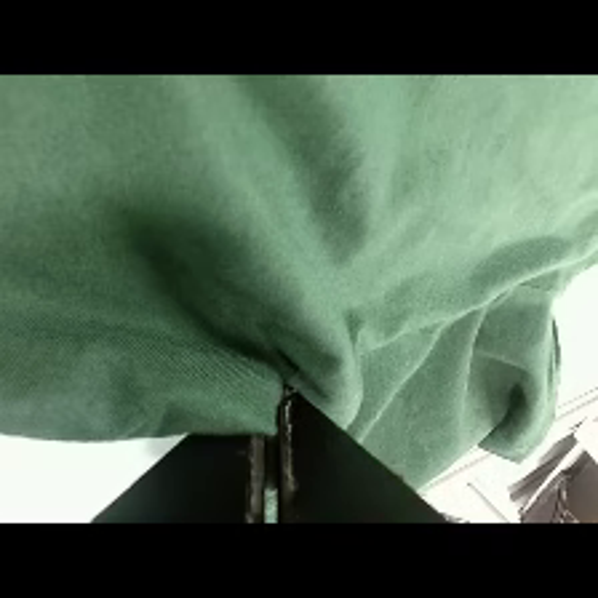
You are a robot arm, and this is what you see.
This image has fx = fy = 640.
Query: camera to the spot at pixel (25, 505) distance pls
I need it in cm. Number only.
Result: 16.7
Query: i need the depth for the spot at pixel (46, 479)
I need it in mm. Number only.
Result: 165
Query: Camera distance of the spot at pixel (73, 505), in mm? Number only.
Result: 178
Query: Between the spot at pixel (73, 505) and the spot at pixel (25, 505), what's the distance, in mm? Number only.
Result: 15
